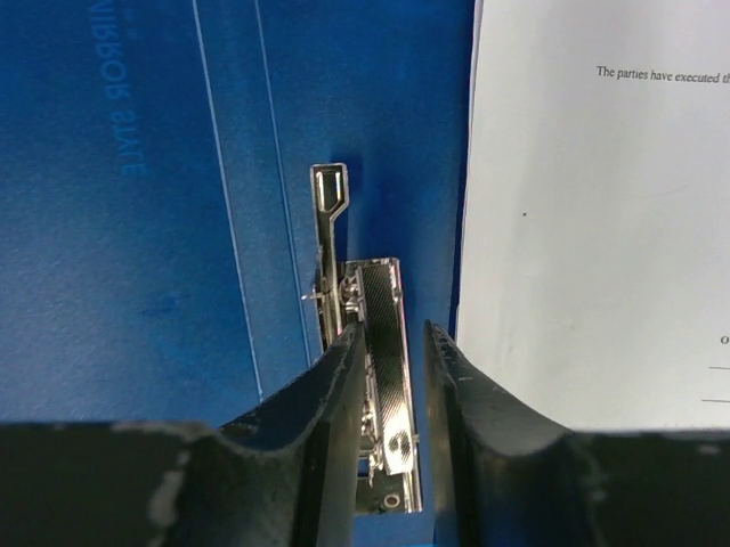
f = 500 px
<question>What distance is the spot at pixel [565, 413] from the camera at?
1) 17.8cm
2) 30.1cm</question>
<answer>1</answer>
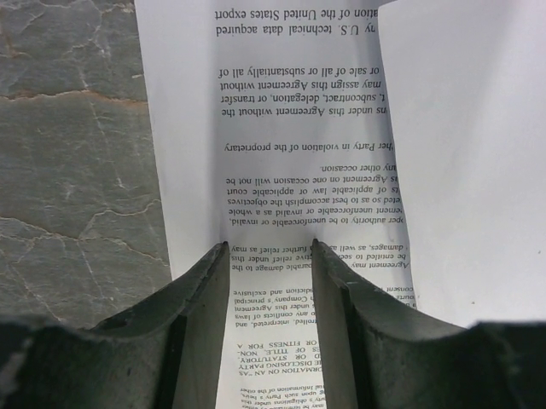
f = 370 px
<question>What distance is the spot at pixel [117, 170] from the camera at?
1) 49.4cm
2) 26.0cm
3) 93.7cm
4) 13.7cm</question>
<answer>4</answer>
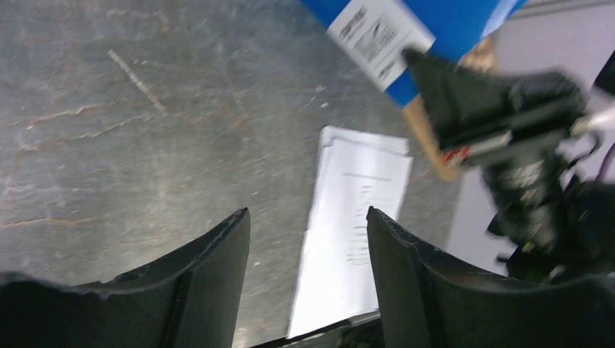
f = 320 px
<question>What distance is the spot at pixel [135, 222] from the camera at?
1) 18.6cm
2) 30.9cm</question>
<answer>2</answer>
